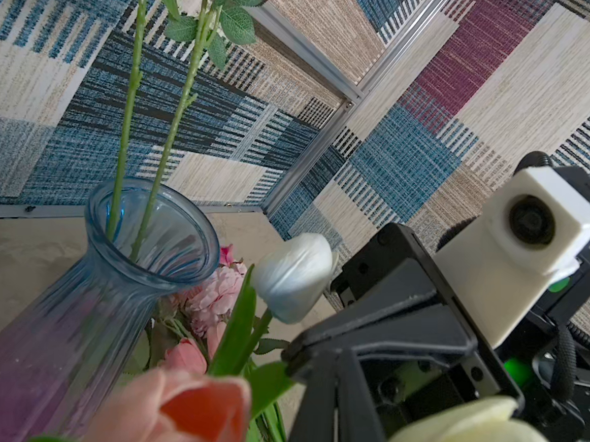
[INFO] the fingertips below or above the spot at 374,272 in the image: below
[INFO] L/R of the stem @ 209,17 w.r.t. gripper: left
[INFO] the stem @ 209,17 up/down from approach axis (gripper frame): up 7cm
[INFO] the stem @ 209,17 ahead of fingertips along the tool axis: 25cm
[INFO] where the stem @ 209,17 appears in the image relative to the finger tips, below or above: above
